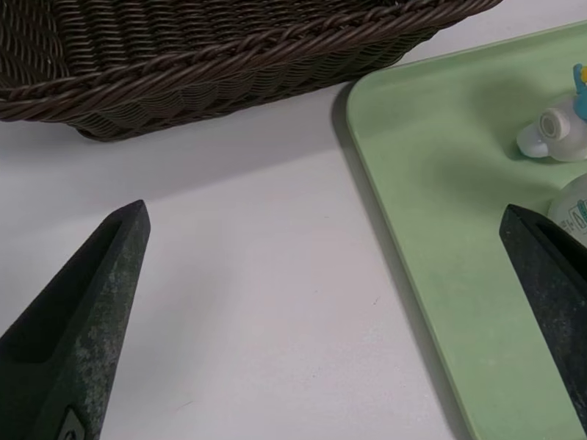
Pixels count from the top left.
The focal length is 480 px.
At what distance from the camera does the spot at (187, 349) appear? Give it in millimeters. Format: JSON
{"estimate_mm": 276}
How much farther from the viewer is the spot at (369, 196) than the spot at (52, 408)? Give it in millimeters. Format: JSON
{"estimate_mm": 248}
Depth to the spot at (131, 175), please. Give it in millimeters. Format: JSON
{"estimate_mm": 313}
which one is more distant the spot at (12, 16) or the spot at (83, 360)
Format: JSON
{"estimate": "spot at (12, 16)"}
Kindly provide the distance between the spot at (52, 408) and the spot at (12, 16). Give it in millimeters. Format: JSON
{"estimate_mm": 295}
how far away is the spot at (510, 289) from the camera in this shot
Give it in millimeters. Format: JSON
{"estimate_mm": 297}
